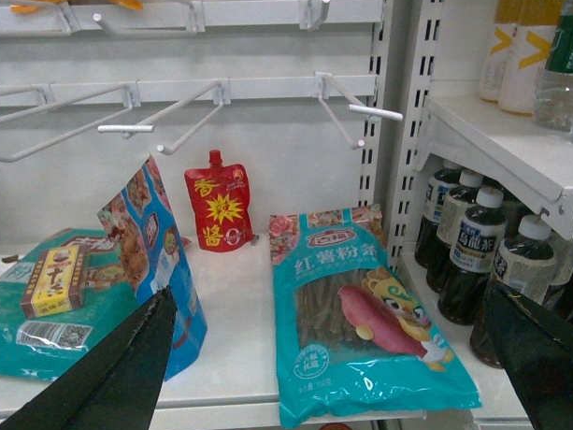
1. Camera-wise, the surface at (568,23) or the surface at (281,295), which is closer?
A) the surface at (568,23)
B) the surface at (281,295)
A
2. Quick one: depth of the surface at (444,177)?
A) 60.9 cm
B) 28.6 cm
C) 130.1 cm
A
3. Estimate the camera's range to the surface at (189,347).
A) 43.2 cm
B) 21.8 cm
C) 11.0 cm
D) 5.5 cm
A
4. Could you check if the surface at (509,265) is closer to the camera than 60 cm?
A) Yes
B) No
A
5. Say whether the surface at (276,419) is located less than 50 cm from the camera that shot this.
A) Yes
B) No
A
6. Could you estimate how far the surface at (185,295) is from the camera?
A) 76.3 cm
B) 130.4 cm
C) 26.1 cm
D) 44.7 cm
D
